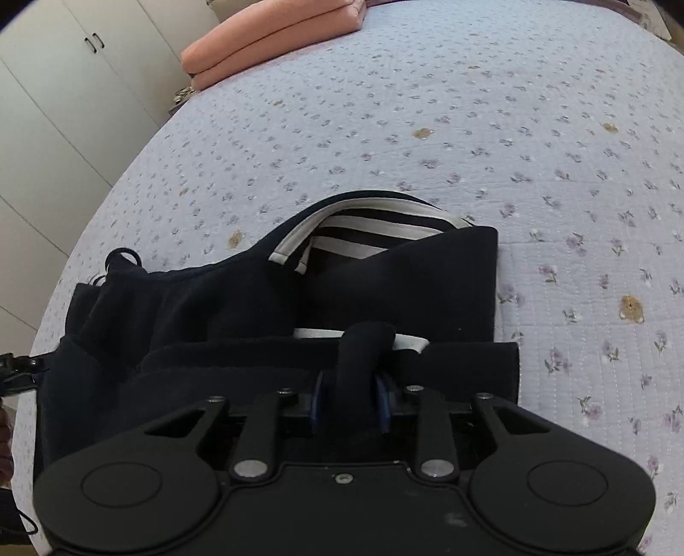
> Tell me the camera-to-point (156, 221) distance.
approx. 0.418 m
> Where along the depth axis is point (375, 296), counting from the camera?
approx. 0.171 m
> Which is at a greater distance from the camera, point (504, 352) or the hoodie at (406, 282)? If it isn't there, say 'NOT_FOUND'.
the hoodie at (406, 282)
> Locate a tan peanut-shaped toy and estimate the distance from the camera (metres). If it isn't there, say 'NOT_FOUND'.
NOT_FOUND
